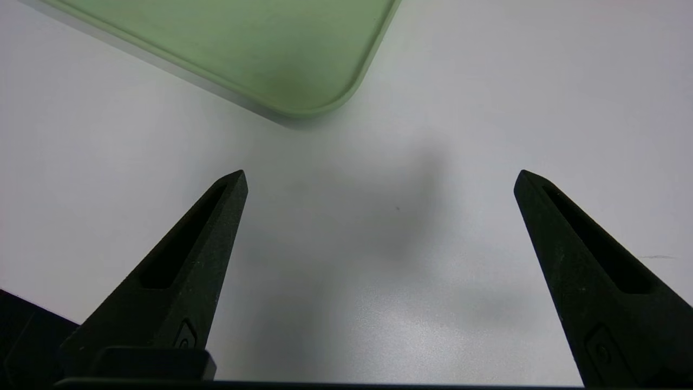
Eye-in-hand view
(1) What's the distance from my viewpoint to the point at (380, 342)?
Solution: I'd estimate 7.3 in.
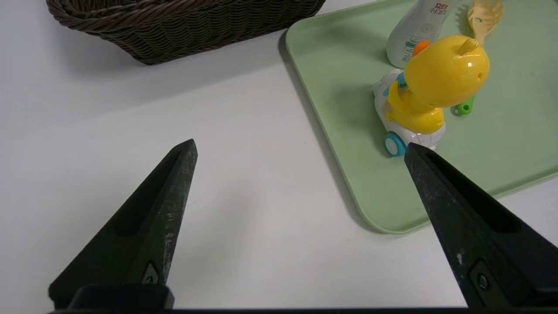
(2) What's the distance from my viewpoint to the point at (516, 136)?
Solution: I'd estimate 11.8 in.
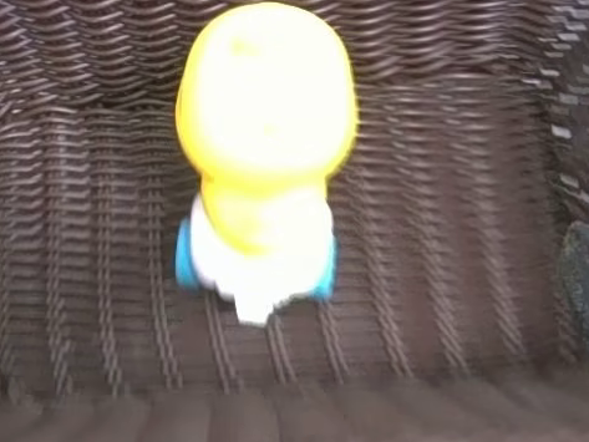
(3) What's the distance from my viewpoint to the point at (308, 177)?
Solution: I'd estimate 8.9 in.
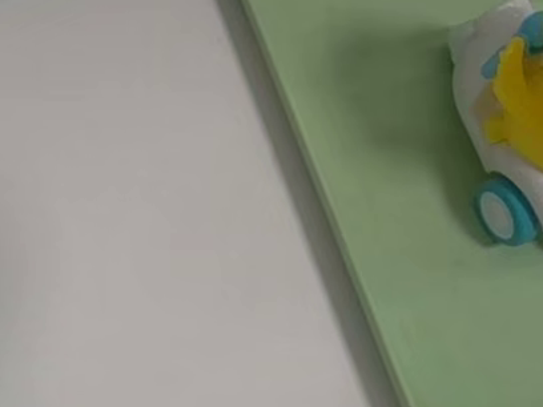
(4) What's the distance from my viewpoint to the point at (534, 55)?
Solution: I'd estimate 11.1 in.
